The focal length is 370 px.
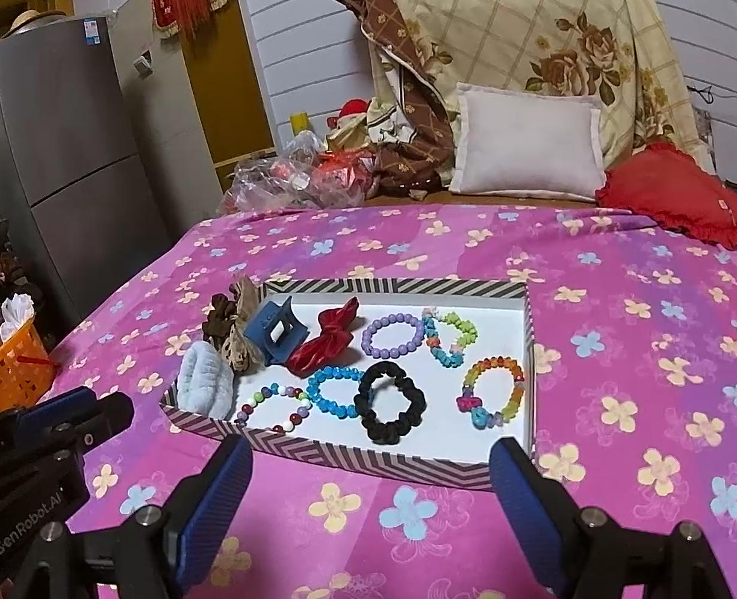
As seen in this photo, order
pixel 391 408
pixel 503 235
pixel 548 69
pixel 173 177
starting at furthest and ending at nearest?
pixel 173 177, pixel 548 69, pixel 503 235, pixel 391 408

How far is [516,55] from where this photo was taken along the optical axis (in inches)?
32.06

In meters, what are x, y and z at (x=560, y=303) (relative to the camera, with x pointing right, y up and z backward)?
(0.223, 0.001, -0.388)

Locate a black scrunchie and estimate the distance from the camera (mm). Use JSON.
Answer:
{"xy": [389, 401], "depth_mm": 311}

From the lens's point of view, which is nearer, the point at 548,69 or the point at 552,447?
the point at 552,447

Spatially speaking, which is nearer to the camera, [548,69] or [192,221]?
[548,69]

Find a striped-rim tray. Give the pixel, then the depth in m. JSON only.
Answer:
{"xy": [385, 463], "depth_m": 0.230}

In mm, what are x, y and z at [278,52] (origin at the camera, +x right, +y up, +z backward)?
(-324, 923, -1111)

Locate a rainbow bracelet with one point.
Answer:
(493, 391)

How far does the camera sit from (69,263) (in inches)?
39.13

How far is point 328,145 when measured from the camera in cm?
107.0

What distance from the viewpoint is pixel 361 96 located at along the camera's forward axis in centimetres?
111.5

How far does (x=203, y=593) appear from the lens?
177 mm

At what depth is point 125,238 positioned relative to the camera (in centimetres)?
123.0

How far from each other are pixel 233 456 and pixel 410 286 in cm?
34.3

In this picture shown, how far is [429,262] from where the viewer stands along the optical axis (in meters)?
0.50

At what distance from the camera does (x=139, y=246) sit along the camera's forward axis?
1296 millimetres

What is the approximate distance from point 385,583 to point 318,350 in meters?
0.23

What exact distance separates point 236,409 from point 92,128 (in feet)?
4.56

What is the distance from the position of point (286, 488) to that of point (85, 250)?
1.31m
